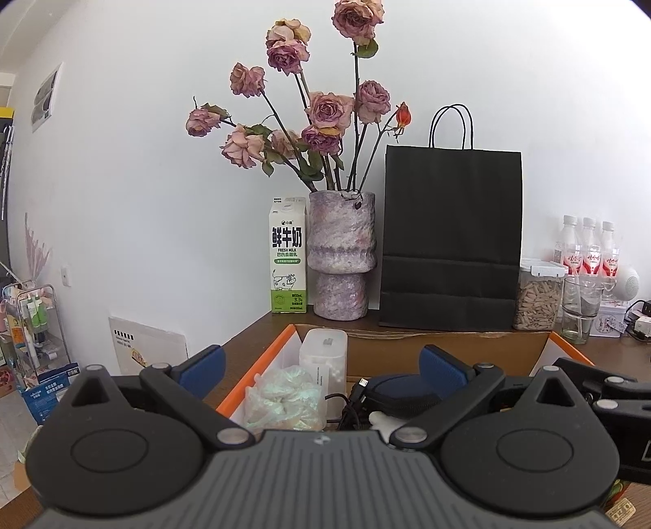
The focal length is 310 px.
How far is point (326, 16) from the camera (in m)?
0.561
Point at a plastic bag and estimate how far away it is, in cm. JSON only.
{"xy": [283, 399], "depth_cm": 20.2}
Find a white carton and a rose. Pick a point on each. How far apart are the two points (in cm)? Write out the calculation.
White carton: at (288, 236), depth: about 59.4 cm
Rose: at (240, 147), depth: about 45.0 cm
Difference across the image: about 14.5 cm
Depth difference = 59.4 - 45.0 = 14.4 cm
Total distance = sqrt(difference across the image^2 + depth difference^2) = sqrt(14.5^2 + 14.4^2) = 20.4 cm
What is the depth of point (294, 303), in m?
0.618
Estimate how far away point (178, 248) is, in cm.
80.0
